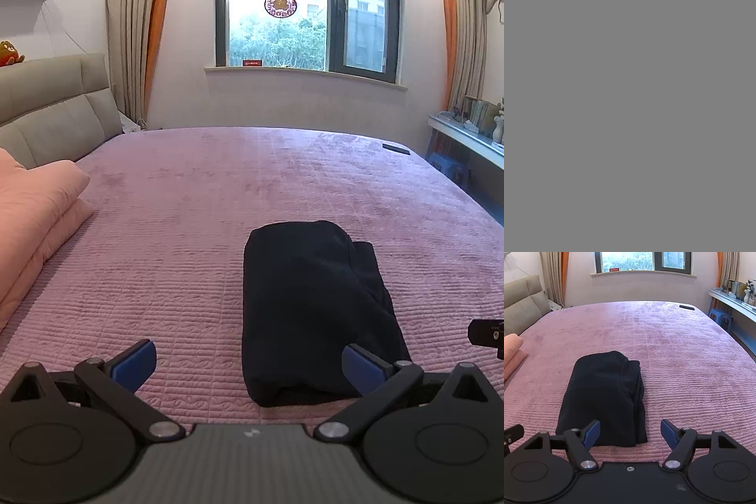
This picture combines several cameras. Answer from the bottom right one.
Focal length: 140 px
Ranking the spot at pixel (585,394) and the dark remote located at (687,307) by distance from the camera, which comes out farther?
The dark remote located at (687,307).
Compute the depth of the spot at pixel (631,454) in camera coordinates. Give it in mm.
Approximately 320 mm.
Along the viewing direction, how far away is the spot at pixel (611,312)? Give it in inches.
Approximately 45.9 in.
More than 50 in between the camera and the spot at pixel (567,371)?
Nope.
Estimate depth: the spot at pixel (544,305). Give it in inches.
Approximately 56.6 in.
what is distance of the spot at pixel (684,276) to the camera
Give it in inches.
Approximately 67.7 in.
